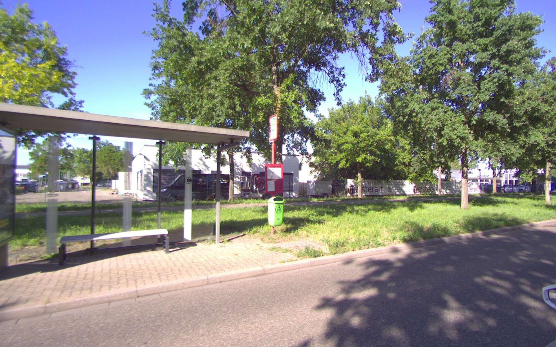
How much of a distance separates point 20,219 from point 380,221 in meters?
11.8

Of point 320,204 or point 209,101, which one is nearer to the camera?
point 209,101

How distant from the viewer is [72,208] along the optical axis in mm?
12701

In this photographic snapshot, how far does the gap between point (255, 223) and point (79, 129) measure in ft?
16.0

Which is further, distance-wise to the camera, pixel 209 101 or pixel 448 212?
pixel 448 212

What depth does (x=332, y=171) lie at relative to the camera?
29571 millimetres

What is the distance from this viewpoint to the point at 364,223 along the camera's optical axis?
30.4ft

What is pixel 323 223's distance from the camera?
9.21 m

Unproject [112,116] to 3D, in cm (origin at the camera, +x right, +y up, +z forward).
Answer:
(-275, 94, 469)

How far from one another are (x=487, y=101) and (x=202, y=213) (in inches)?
501

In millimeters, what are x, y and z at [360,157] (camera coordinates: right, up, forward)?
(7504, 1647, 26735)

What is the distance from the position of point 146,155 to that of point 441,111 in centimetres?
2181

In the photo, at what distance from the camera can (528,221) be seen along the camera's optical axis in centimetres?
1091

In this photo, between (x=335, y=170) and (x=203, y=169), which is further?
(x=335, y=170)

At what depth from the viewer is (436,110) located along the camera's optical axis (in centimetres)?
1281

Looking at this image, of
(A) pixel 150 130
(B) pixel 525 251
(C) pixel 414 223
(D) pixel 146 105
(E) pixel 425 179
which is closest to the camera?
(A) pixel 150 130

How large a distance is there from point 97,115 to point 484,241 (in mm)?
9221

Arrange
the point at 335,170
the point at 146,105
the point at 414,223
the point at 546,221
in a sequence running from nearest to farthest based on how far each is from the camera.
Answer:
1. the point at 146,105
2. the point at 414,223
3. the point at 546,221
4. the point at 335,170

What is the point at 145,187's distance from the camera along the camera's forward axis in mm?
23948

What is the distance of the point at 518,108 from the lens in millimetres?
12264

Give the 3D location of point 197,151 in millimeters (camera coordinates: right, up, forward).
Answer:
(-7556, 2122, 26097)

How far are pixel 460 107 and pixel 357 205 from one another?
6.45 meters

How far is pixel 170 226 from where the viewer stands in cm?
851
